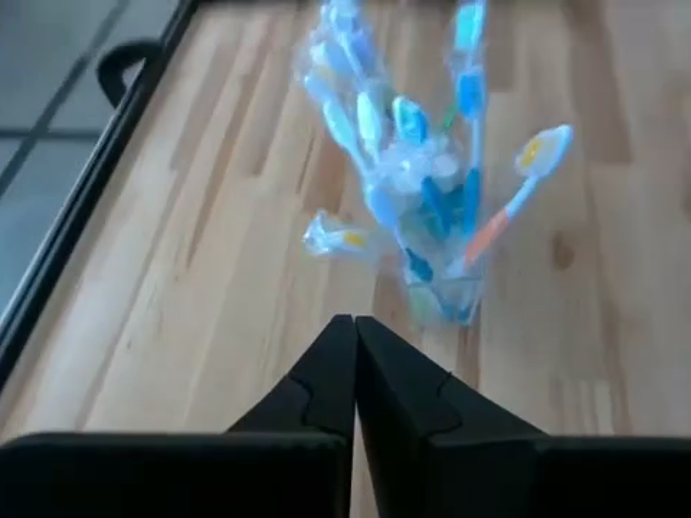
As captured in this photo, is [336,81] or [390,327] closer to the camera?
[336,81]

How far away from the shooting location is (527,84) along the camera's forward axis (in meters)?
0.523

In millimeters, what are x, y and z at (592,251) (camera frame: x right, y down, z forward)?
(208, -7, 411)

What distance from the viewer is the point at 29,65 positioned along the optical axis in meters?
2.336

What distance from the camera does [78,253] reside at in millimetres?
472

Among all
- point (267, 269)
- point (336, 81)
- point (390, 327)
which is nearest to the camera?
point (336, 81)

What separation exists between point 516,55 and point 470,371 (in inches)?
14.99

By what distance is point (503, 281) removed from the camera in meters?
0.406

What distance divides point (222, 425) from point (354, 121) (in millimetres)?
254

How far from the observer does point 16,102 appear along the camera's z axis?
86.06 inches

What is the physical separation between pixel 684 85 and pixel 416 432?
581 millimetres

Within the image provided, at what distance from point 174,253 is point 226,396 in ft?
0.531

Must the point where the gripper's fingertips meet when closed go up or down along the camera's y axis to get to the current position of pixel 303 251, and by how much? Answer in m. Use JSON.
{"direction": "up", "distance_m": 0.027}

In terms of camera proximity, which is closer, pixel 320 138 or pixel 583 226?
pixel 583 226

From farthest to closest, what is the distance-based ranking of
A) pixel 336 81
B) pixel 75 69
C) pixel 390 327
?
pixel 75 69 > pixel 390 327 > pixel 336 81

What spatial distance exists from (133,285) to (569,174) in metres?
0.432

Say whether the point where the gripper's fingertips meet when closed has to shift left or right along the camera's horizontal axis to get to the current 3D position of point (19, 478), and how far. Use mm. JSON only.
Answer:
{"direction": "left", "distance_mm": 26}

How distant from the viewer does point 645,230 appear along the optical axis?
41.6cm

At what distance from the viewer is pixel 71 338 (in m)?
0.420

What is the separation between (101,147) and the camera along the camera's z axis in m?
0.533

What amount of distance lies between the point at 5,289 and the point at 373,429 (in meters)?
1.987

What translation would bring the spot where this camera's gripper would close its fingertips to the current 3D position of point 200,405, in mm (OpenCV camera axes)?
(-121, 101, 267)

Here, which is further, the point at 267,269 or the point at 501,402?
the point at 267,269

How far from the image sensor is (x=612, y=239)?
1.362 ft

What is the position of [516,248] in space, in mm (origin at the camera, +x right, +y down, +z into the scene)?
(148, -9, 421)

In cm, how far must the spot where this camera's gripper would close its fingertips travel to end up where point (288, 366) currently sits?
29.0

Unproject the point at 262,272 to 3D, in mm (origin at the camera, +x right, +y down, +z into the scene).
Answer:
(-79, 13, 437)
